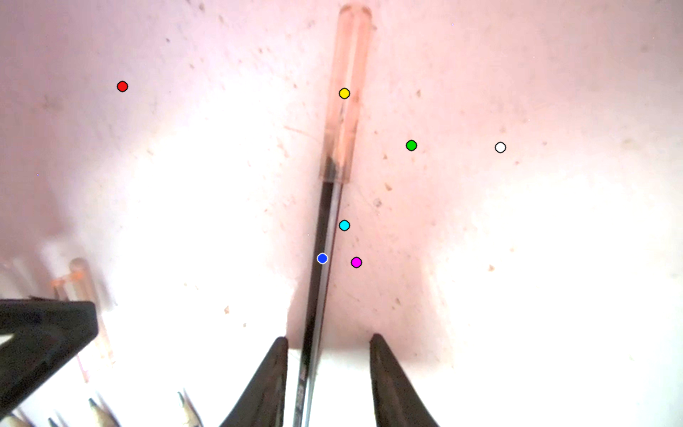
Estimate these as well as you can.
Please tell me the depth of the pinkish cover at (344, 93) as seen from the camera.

7.9 cm

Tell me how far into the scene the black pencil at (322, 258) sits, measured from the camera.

9.2 cm

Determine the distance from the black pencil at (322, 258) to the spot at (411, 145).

5.0 cm

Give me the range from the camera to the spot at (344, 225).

8.9 cm

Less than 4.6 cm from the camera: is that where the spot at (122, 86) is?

no

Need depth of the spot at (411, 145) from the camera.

8.1 cm

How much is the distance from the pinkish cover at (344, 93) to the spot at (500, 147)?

5.3 cm

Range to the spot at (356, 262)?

9.2 cm

